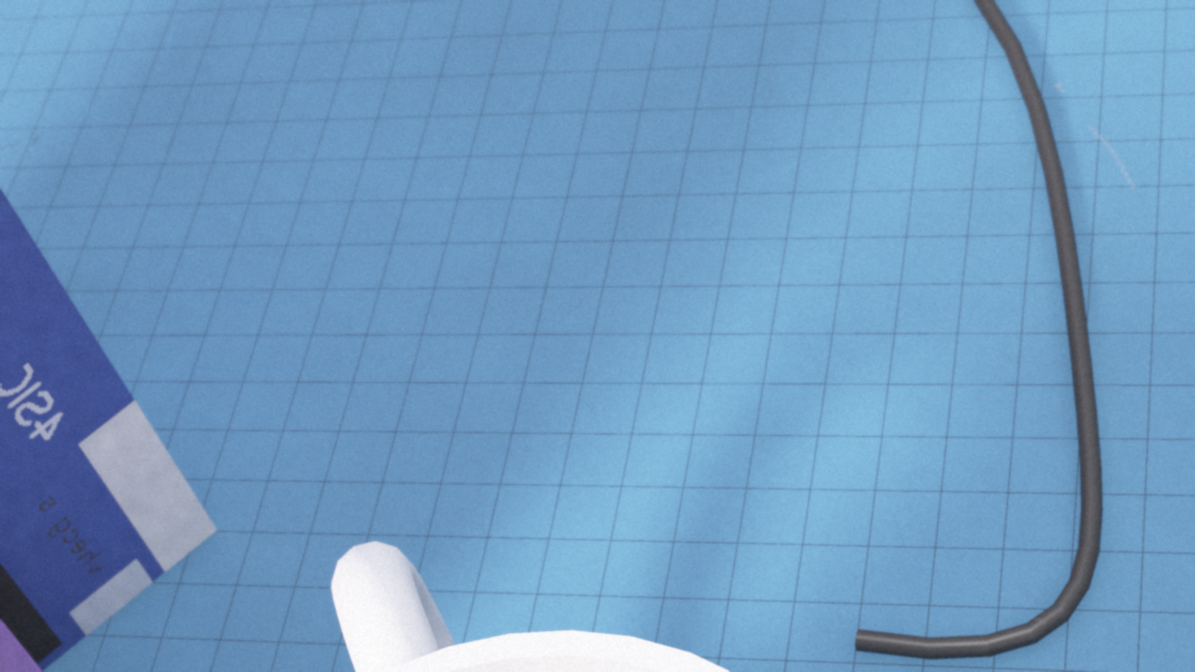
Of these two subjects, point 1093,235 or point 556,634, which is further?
point 1093,235

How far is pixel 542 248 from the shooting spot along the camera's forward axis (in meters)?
0.399

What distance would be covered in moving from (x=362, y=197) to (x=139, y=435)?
77mm

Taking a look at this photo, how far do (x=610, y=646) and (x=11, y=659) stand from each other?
0.088m

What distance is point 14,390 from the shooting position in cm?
33.4

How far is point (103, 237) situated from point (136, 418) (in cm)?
8.0

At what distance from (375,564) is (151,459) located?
0.085 meters

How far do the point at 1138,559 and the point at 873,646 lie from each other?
0.039 metres

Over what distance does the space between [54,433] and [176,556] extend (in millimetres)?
39

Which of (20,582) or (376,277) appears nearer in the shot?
(20,582)

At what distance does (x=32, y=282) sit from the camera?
32.6cm

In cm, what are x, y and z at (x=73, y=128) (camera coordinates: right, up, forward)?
(-9.7, 3.8, 44.4)

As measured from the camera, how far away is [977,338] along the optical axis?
14.45 inches

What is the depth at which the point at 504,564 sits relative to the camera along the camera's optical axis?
36.1 cm

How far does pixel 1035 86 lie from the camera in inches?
15.44

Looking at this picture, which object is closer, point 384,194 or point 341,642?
point 341,642

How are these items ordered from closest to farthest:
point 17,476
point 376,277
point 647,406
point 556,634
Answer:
1. point 556,634
2. point 17,476
3. point 647,406
4. point 376,277

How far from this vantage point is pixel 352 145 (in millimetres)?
424

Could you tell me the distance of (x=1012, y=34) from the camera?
400mm

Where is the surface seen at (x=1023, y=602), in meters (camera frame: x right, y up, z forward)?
(0.060, -0.037, 0.337)

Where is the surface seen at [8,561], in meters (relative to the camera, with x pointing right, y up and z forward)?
(-0.086, -0.033, 0.351)

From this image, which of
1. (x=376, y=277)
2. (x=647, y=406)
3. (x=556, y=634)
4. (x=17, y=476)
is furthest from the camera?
(x=376, y=277)

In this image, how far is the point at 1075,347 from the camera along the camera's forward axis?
0.358 m
